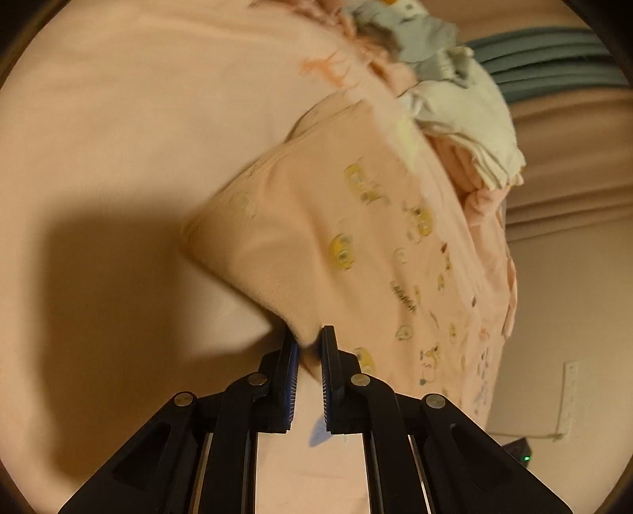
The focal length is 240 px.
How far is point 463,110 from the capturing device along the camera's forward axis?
29.1 centimetres

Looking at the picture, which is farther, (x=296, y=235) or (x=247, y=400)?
(x=296, y=235)

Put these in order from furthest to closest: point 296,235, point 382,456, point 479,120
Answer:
1. point 479,120
2. point 296,235
3. point 382,456

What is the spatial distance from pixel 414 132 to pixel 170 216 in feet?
1.093

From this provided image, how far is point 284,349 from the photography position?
3.87 inches

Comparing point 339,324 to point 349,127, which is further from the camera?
point 349,127

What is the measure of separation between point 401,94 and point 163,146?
37.5cm

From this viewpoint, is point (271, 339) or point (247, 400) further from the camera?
point (271, 339)

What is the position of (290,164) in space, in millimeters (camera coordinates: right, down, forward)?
(-15, -64, 136)

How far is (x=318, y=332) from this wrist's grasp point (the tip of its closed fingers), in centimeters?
1.3

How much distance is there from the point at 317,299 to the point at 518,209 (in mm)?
1652

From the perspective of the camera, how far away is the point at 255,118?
128 millimetres

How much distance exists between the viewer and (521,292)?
1.087m

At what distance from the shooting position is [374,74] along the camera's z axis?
11.52 inches

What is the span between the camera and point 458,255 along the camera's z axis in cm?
37.3

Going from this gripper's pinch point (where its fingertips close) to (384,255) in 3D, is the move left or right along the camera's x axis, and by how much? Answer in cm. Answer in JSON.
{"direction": "right", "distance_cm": 5.6}

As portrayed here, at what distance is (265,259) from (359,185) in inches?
4.48

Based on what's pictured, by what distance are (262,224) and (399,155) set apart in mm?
232

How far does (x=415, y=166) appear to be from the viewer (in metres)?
0.290

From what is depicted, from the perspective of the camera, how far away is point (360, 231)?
0.173 meters

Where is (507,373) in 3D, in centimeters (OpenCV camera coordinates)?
(100.9, 53.7, 90.1)

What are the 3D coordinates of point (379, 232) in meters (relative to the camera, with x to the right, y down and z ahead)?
(0.051, -0.031, 0.192)

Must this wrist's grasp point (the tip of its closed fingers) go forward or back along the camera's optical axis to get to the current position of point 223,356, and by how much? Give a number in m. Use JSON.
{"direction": "back", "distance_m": 0.034}

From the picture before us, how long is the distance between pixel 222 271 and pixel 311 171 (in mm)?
88

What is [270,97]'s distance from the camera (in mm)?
138

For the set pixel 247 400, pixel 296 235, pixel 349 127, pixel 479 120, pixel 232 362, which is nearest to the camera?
pixel 247 400

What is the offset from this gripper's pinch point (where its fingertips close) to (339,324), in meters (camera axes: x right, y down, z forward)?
(0.014, -0.004, 0.009)
